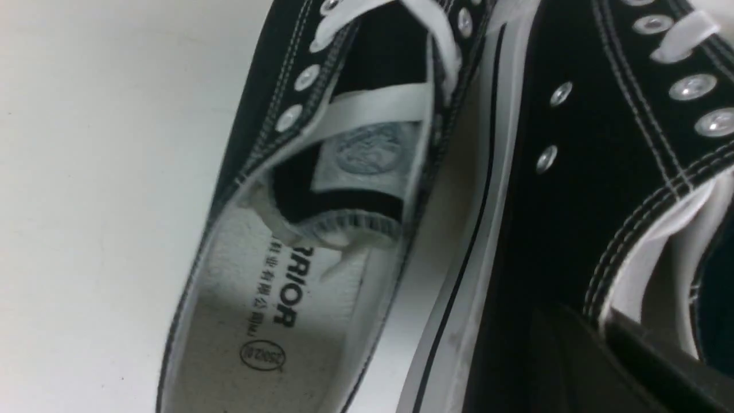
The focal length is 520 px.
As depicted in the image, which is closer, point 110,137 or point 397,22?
point 397,22

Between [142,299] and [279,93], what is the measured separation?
0.114 metres

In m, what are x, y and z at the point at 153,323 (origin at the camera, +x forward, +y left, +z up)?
(0.219, 0.091, -0.047)

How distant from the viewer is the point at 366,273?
21.3cm

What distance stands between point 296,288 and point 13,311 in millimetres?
117

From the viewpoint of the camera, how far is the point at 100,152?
228 millimetres

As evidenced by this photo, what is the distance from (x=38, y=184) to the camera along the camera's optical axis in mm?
222

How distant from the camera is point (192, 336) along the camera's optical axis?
8.09 inches

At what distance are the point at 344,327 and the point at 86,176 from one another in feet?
0.425

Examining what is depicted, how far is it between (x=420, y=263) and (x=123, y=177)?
138mm

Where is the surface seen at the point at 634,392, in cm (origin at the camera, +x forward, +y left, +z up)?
(8.1, -4.1, -2.8)

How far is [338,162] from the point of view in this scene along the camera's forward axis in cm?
15.5

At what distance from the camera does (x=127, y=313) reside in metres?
0.219

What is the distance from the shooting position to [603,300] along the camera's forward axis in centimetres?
10.4

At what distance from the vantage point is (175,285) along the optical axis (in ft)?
0.733

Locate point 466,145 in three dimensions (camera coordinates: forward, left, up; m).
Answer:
(0.248, -0.047, 0.032)

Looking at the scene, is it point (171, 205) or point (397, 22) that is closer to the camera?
point (397, 22)

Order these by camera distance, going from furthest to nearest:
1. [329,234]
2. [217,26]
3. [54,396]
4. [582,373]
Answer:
1. [217,26]
2. [54,396]
3. [329,234]
4. [582,373]

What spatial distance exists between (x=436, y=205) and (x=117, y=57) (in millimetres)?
161

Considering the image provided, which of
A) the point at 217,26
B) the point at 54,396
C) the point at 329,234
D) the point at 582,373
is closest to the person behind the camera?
the point at 582,373

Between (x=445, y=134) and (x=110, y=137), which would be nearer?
(x=445, y=134)

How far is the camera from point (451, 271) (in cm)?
24.2

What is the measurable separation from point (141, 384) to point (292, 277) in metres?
0.077
